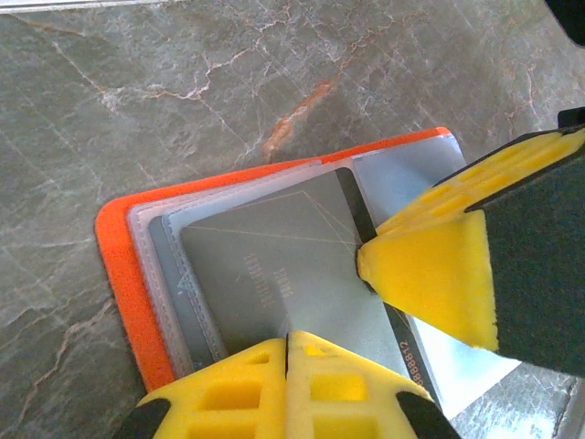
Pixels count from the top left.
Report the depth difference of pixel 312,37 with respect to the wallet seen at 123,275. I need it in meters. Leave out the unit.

0.065

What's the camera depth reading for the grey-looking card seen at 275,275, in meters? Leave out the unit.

0.101

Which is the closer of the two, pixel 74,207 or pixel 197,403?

pixel 197,403

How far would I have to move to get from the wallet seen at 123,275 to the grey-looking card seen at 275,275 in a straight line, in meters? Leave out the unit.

0.039

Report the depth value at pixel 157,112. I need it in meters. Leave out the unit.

0.107

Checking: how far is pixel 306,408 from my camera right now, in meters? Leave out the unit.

0.059

